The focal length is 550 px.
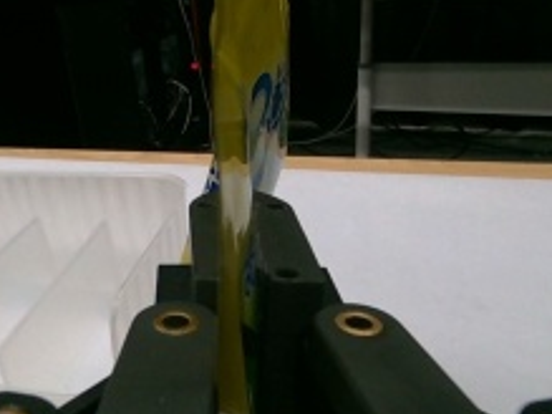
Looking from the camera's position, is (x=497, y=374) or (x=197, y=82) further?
(x=197, y=82)

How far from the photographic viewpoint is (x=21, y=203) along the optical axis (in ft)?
1.184

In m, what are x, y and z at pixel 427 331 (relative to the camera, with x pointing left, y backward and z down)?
(-0.086, -0.335, 0.073)

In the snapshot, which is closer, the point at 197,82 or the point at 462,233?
the point at 462,233

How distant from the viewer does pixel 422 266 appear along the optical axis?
38.8 centimetres

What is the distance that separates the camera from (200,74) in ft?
6.828

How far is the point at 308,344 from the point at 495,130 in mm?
2183

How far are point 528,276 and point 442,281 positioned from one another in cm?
5.2

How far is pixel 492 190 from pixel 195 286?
16.80 inches

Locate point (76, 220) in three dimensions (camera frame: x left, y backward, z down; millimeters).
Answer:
(135, -356, 9)

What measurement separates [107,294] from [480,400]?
0.216 metres

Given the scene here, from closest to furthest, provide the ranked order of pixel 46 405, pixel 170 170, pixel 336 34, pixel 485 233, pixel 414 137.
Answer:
pixel 46 405, pixel 485 233, pixel 170 170, pixel 336 34, pixel 414 137

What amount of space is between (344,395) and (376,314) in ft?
0.049

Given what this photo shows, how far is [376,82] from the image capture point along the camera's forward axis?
175.7 centimetres

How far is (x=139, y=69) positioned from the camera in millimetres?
1839

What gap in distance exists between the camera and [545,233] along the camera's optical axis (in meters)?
0.412

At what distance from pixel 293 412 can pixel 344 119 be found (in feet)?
6.546

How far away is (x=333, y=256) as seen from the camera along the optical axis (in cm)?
40.4

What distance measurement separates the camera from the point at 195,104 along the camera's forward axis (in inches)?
81.93

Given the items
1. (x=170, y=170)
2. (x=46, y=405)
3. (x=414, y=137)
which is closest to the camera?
(x=46, y=405)

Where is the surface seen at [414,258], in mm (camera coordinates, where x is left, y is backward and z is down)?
(-93, -395, 36)

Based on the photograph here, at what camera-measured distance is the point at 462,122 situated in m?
2.114

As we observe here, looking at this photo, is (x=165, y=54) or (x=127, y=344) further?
(x=165, y=54)
